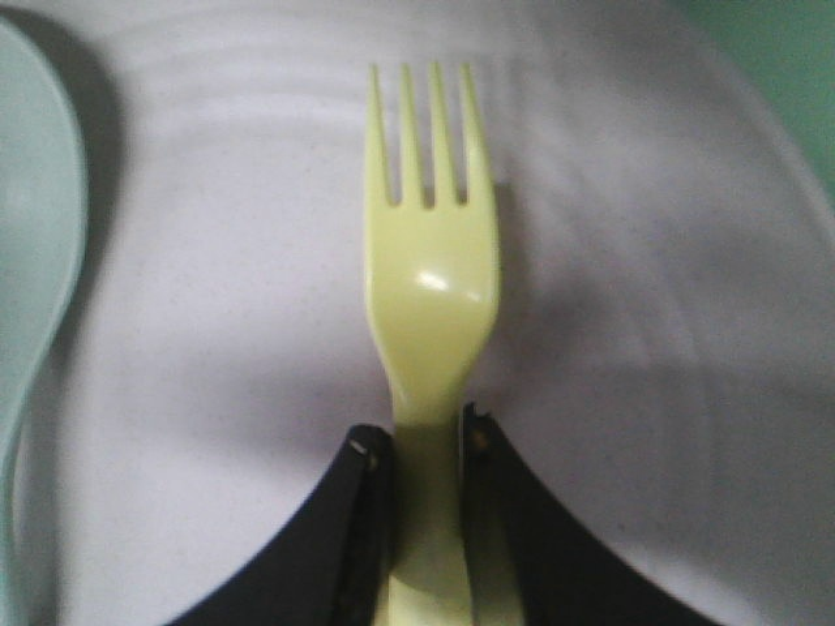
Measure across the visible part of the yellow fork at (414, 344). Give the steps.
Real size ≈ 2.0 cm
Opposite edges: (376, 344), (483, 344)
Apparent size = 483 - 376 = 107 px
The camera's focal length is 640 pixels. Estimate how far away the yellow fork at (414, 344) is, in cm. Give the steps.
Depth = focal length * real size / apparent size = 640 * 2.0 / 107 = 12.0 cm
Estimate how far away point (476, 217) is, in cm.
11.7
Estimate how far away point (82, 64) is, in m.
0.129
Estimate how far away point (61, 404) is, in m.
0.145
